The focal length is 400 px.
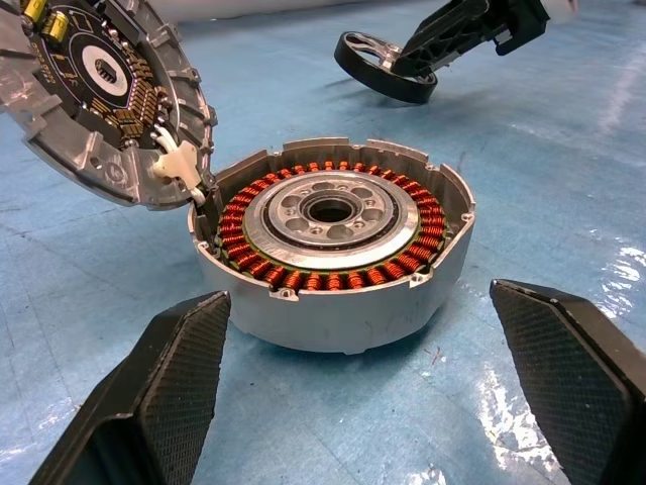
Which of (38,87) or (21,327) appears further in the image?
(21,327)

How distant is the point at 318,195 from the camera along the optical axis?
14.2 cm

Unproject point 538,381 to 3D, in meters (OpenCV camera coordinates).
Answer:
(0.045, 0.029, 0.083)

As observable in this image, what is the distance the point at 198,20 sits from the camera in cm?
46.2

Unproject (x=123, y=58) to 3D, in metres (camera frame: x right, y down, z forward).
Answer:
(-0.063, -0.059, 0.124)

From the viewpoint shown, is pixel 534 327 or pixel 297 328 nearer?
pixel 534 327

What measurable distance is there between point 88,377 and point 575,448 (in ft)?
0.398

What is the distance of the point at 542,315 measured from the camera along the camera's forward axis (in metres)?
0.080

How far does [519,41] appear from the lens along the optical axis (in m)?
0.230

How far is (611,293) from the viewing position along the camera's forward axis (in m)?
0.143

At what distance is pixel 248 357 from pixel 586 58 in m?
0.426

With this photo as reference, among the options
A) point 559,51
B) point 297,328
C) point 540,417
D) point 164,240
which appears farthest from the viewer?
point 559,51

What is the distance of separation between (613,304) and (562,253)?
1.08 inches

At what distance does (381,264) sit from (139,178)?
2.82 inches

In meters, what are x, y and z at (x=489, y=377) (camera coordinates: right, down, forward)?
(0.048, 0.038, 0.114)

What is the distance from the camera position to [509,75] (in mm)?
331

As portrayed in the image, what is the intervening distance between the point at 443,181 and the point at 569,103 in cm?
21.0

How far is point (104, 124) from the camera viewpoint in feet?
0.350

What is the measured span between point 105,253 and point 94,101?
6.8 centimetres

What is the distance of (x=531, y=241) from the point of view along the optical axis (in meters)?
0.163

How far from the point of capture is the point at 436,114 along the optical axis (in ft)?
0.861

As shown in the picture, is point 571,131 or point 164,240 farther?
point 571,131

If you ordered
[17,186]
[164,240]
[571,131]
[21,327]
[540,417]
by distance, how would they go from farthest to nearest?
1. [571,131]
2. [17,186]
3. [164,240]
4. [21,327]
5. [540,417]
